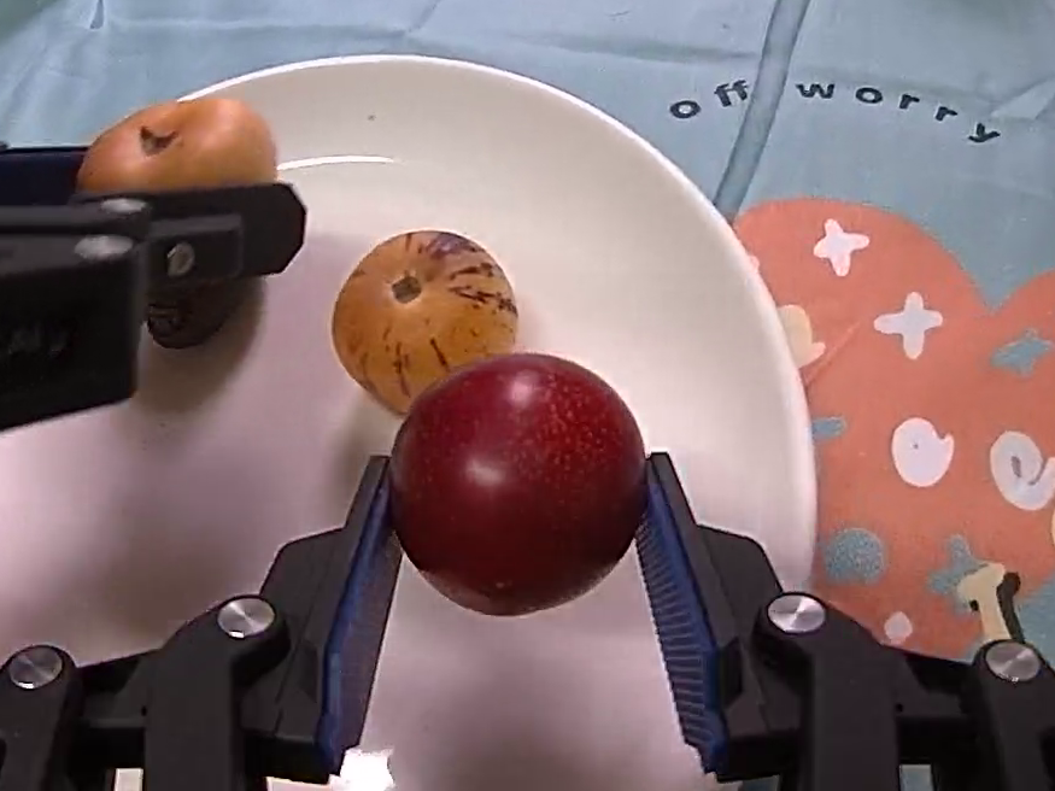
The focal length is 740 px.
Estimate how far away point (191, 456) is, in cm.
17.7
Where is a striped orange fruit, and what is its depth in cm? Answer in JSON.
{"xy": [427, 316], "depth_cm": 15.4}
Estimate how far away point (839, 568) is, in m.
0.145
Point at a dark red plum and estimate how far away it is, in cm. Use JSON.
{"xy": [520, 497], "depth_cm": 9.6}
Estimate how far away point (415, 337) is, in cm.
15.3
